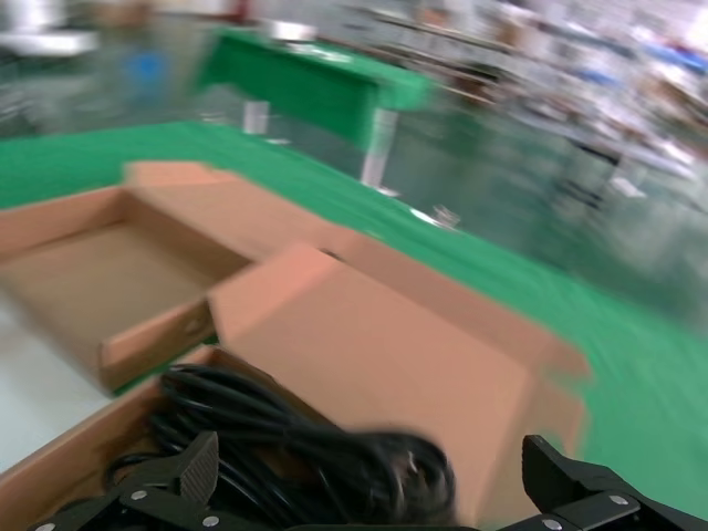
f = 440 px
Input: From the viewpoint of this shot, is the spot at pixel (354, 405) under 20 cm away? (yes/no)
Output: no
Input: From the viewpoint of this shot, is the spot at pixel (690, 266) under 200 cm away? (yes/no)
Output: no
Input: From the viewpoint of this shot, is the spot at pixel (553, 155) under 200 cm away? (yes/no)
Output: no
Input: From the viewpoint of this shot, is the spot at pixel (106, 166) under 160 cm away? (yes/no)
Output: yes
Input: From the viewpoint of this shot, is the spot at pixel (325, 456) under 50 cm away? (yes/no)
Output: yes
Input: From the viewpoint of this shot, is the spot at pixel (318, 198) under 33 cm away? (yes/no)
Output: no
